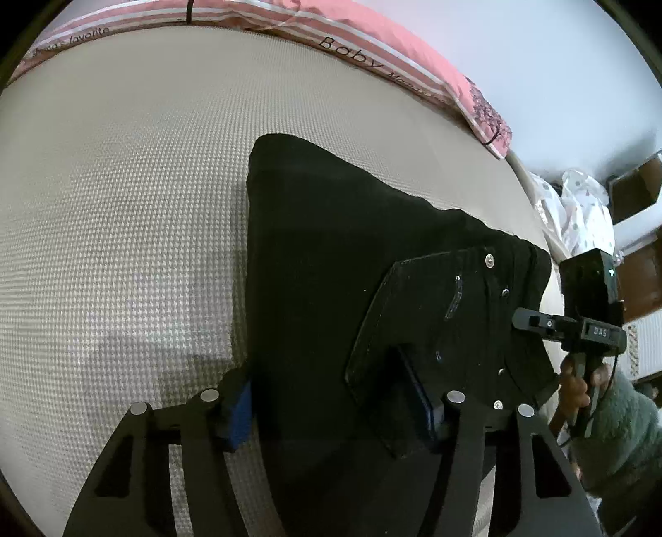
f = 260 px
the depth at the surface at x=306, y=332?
10.1 cm
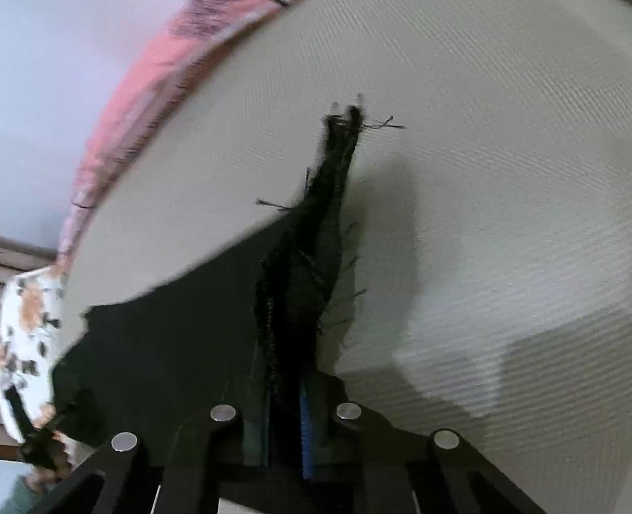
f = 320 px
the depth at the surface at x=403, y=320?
15.2 cm
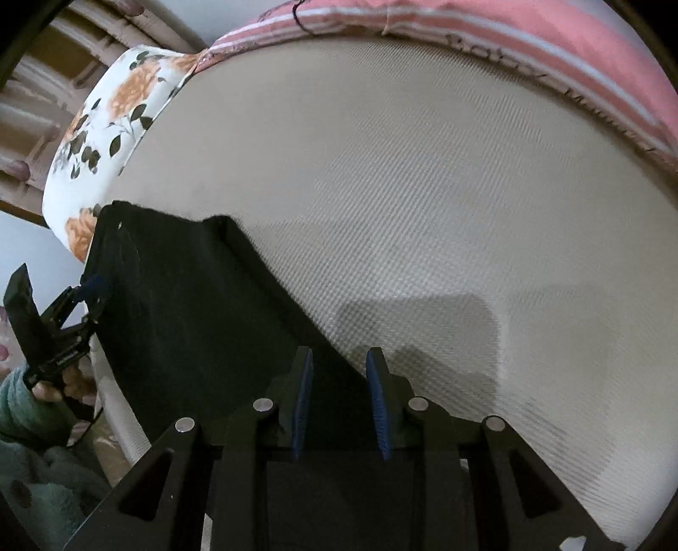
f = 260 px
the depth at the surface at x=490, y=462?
5.2 cm
